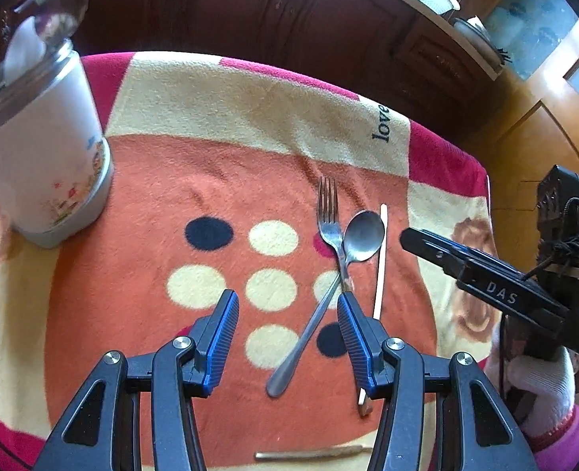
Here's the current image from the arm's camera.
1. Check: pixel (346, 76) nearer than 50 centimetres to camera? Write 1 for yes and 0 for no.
0
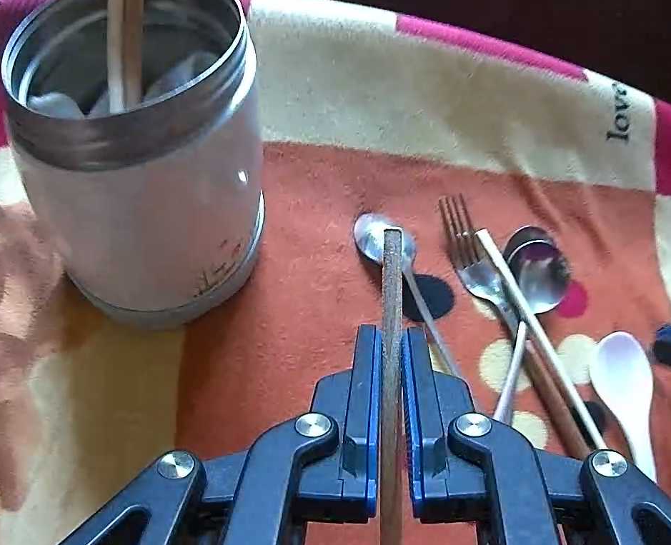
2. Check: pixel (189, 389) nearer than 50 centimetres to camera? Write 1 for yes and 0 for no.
1
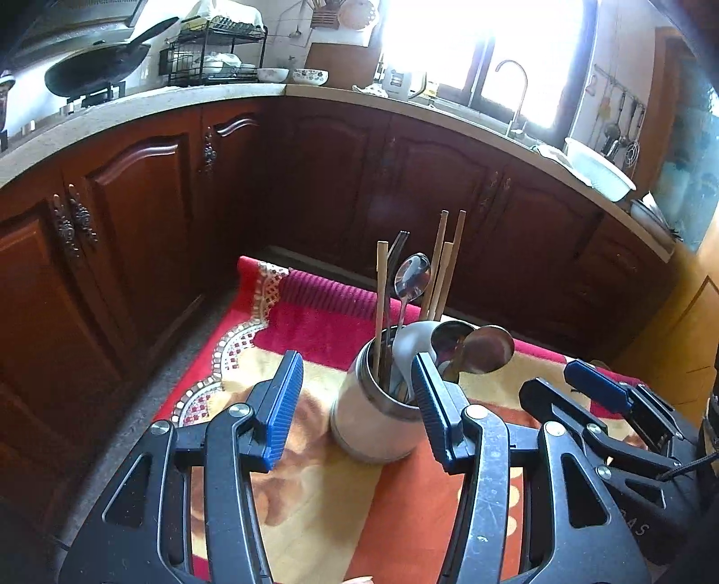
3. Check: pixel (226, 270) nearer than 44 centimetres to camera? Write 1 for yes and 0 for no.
0
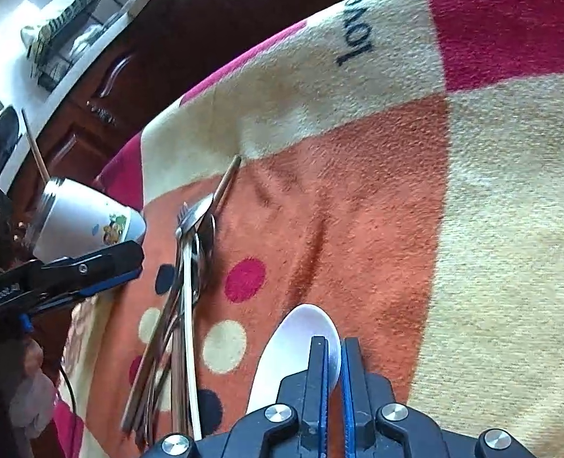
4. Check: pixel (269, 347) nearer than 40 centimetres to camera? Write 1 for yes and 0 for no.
1
